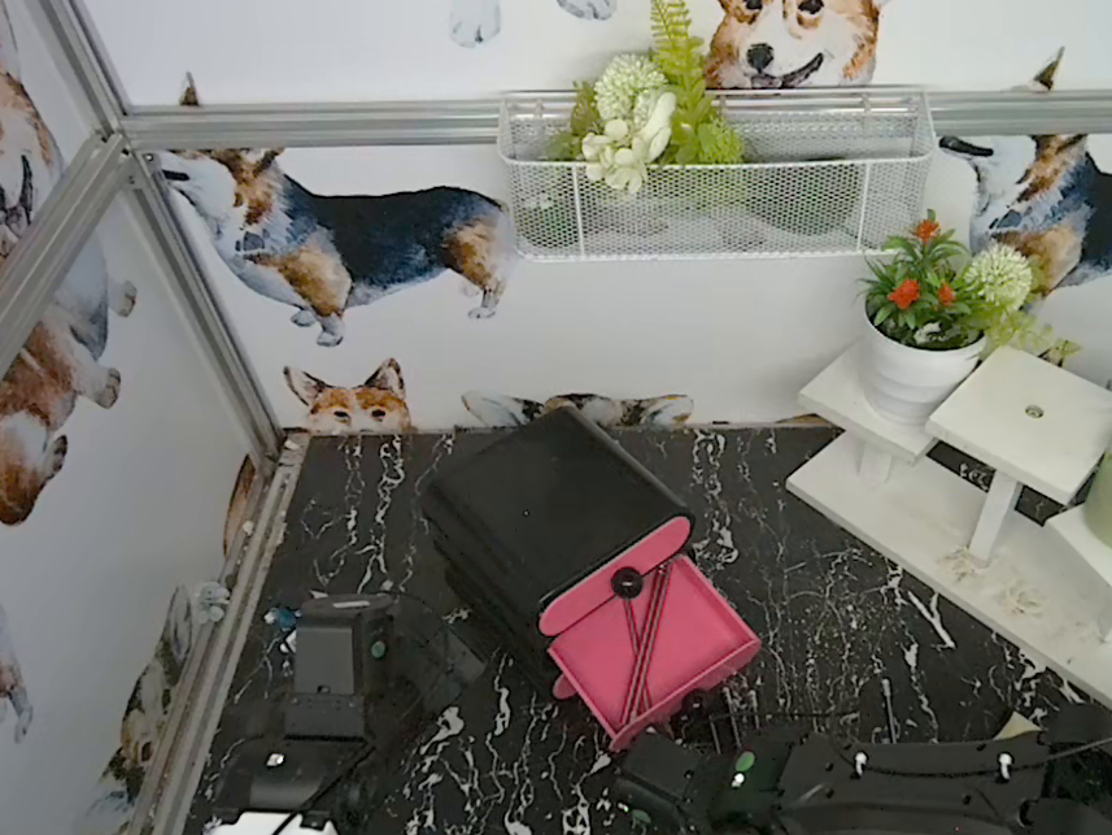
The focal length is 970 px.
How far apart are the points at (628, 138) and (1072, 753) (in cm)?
59.1
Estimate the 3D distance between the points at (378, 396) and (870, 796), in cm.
87.8
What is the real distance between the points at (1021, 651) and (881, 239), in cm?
45.1
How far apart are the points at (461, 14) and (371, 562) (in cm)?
58.3
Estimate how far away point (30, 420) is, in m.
0.81
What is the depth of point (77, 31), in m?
0.86
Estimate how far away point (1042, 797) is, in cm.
50.7
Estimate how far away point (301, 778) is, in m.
0.55
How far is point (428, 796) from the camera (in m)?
0.93
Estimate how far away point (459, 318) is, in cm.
114.4
